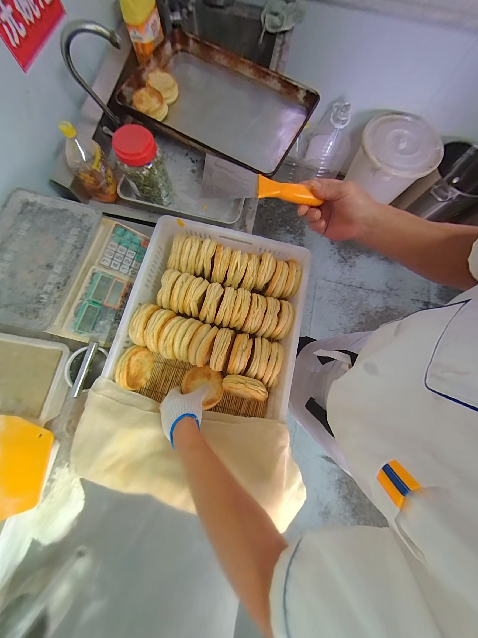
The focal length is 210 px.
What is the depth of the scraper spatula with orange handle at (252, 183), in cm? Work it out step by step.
Edges: (204, 168), (320, 205)
Actual size ≈ 22.8 cm
Apparent size = sqrt((320 - 204)^2 + (205 - 168)^2) = 122 px
Distance = focal length * actual size / apparent size = 210 * 22.8 / 122 = 39.2 cm
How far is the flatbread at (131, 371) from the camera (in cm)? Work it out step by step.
Edges: (133, 345), (133, 391)
Actual size ≈ 11.0 cm
Apparent size = 391 - 345 = 46 px
Distance = focal length * actual size / apparent size = 210 * 11.0 / 46 = 50.2 cm
